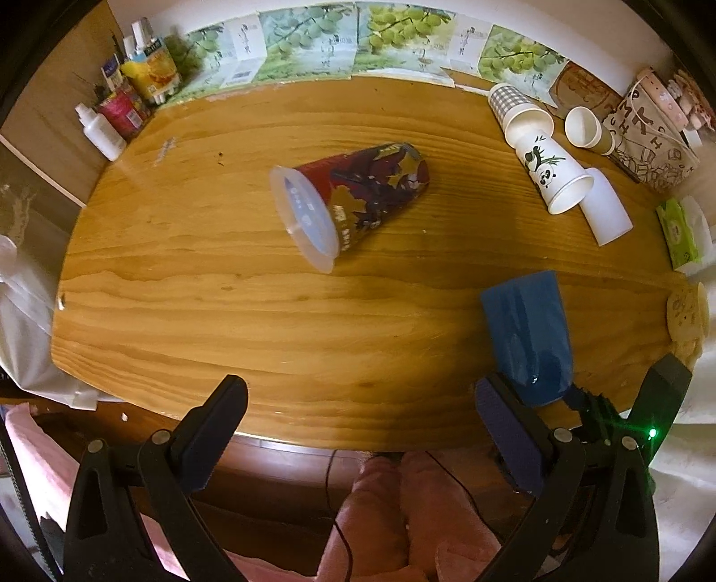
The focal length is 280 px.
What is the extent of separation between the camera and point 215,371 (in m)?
0.213

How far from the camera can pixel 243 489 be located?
2.719 ft

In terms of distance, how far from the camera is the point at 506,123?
0.775ft

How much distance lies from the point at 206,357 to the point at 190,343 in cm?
2.2

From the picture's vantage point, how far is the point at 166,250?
0.237 metres

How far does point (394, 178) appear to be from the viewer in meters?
0.189

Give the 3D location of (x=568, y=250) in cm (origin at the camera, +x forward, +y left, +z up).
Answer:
(24.5, -23.9, 5.6)

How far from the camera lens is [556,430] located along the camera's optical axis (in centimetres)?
6.5

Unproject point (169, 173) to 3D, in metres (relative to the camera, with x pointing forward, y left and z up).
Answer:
(0.260, 0.241, 0.159)

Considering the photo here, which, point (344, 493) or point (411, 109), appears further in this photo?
point (344, 493)

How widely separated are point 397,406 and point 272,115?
353 mm

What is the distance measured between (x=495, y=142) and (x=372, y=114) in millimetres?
157

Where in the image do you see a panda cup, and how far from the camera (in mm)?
(553, 173), 211 mm

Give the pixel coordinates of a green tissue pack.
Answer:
[680, 233]

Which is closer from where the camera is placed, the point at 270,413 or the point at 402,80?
the point at 270,413

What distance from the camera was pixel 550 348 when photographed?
0.173m

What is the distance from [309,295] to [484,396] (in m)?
0.165

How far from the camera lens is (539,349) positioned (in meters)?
0.175

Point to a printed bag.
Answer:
[654,134]

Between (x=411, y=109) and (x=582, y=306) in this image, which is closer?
(x=582, y=306)
